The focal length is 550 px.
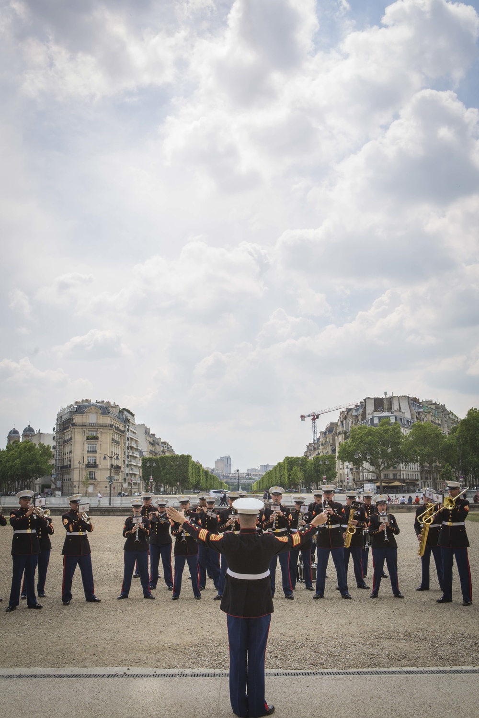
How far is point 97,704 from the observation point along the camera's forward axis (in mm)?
6023

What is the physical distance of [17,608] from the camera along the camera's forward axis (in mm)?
11617

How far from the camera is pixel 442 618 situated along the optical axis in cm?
1013

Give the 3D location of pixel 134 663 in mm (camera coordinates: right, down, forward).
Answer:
(-1442, 4200, 7609)

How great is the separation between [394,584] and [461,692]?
6521 mm

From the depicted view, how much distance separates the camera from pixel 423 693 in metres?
6.19

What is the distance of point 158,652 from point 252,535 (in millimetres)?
3421

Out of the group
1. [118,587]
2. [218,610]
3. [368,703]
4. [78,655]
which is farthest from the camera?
[118,587]

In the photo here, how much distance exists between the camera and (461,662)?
7.44 meters

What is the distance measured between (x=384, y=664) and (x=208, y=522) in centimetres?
717

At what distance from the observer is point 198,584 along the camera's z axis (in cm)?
1290

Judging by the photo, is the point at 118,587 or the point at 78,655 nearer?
the point at 78,655

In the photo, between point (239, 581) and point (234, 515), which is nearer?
point (239, 581)

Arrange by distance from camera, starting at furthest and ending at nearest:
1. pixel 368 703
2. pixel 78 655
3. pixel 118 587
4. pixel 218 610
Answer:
pixel 118 587 > pixel 218 610 > pixel 78 655 > pixel 368 703

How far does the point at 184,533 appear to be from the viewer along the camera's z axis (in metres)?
12.8

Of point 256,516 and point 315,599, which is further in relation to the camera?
point 315,599

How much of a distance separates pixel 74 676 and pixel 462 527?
8.25 m

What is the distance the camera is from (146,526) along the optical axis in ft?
42.9

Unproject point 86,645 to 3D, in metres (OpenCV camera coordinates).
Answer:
(-2.37, 4.45, 8.55)

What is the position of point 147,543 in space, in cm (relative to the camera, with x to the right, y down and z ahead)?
(-218, 436, 1305)

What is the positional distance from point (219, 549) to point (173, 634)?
397cm

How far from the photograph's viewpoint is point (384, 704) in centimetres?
593

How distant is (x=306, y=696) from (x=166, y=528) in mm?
8524
